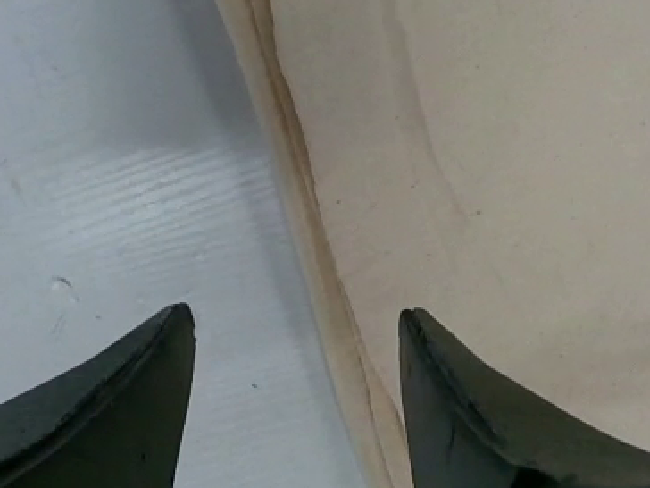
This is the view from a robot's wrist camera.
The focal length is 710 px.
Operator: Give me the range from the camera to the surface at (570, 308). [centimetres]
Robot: approximately 23 centimetres
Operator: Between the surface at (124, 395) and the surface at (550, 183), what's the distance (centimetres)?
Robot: approximately 15 centimetres
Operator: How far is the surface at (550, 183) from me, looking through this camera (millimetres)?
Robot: approximately 208 millimetres
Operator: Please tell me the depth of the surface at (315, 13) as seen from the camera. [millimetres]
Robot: approximately 173 millimetres
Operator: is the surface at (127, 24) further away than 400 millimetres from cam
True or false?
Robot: false
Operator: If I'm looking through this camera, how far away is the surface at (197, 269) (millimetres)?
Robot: approximately 207 millimetres
